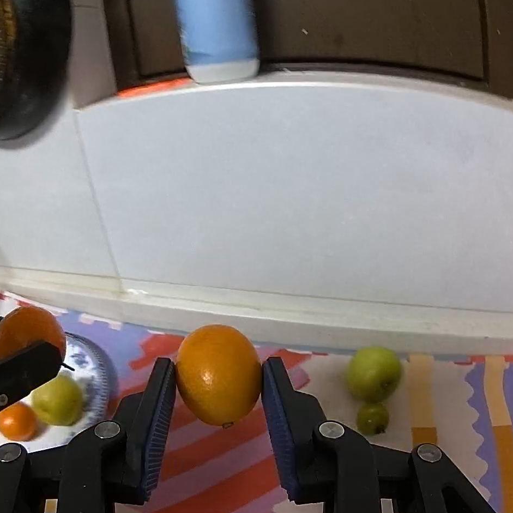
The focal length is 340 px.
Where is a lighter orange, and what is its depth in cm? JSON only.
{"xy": [218, 374], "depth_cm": 10.8}
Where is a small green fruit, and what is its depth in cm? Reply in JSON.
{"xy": [372, 416], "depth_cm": 22.7}
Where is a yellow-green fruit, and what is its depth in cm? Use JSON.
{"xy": [58, 399], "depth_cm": 25.5}
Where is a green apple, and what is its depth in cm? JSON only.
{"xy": [373, 373], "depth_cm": 24.4}
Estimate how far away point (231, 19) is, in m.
0.193
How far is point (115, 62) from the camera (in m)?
0.284
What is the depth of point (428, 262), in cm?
24.3
